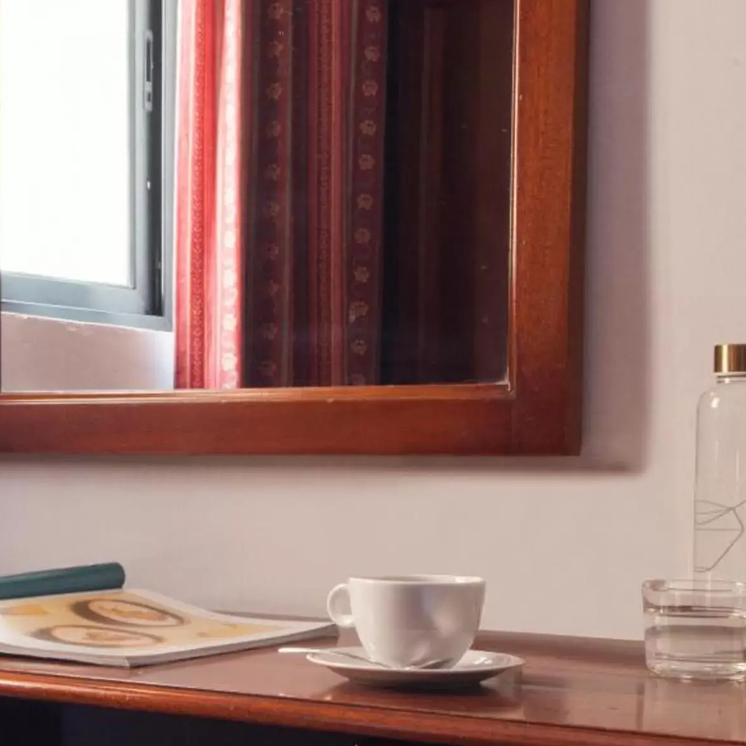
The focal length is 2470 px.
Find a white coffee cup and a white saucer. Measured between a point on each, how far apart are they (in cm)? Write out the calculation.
White coffee cup: at (410, 615), depth ≈ 158.6 cm
White saucer: at (416, 675), depth ≈ 157.6 cm
Difference in the image plane ≈ 3.8 cm
Depth difference = 158.6 - 157.6 = 1.0 cm
Total distance = sqrt(difference in the image plane^2 + depth difference^2) = sqrt(3.8^2 + 1.0^2) = 3.9 cm
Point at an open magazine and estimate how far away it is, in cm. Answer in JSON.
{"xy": [30, 615], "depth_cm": 185.4}
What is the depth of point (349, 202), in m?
1.99
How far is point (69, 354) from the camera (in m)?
2.19
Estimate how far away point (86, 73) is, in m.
2.17
